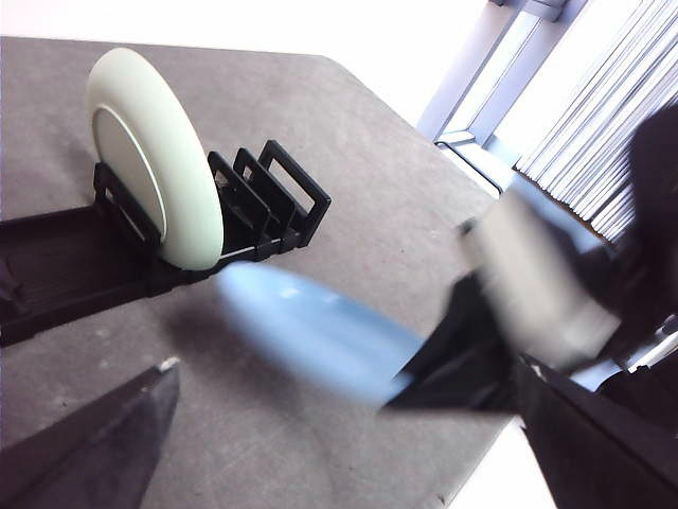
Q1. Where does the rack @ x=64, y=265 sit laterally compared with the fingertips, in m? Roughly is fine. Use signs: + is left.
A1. +0.26

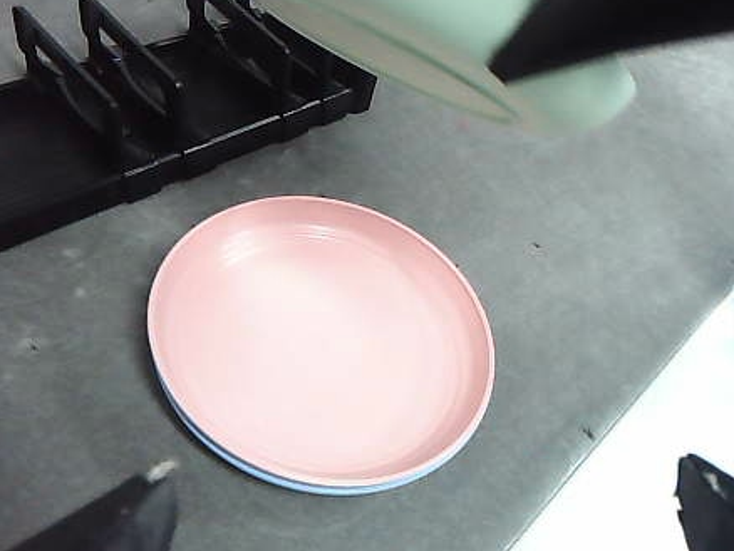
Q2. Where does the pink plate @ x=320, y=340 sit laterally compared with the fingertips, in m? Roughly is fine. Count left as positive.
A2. +0.07

